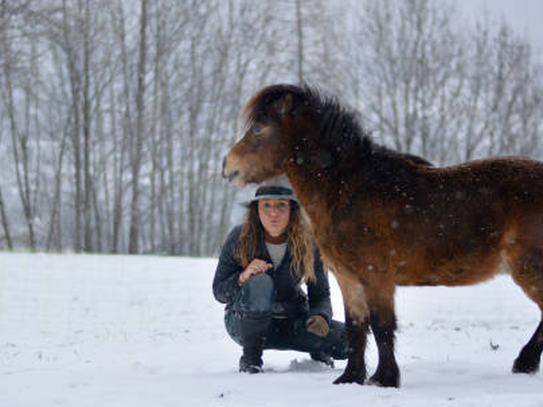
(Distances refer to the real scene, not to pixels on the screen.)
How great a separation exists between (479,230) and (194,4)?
19.5 meters

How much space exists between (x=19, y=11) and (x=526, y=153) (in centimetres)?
1797

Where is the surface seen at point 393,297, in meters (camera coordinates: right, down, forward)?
(0.71, 0.55, 3.24)

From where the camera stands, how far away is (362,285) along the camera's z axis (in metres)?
3.25

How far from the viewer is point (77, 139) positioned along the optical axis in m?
19.9

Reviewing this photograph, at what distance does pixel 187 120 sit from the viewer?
2234cm

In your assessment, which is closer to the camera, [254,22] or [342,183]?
[342,183]

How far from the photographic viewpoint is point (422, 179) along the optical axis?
10.7 ft

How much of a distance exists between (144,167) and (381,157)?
19998mm

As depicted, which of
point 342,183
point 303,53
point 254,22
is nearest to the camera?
point 342,183

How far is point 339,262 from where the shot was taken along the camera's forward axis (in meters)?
3.21

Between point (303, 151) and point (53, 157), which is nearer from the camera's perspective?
point (303, 151)

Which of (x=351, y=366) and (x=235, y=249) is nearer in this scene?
(x=351, y=366)

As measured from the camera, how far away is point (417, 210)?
124 inches

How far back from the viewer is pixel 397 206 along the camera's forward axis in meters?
3.17

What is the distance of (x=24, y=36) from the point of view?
39.9ft

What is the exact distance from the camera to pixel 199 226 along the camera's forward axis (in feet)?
75.4

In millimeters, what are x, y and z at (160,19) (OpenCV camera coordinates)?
(-4137, -6873, 19875)

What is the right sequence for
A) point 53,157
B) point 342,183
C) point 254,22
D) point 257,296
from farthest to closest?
point 53,157 > point 254,22 > point 257,296 > point 342,183

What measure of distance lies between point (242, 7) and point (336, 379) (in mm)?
20860

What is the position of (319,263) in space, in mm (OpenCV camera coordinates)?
(382, 488, 4418)

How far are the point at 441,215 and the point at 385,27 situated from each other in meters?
19.2

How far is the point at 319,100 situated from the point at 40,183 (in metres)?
27.7
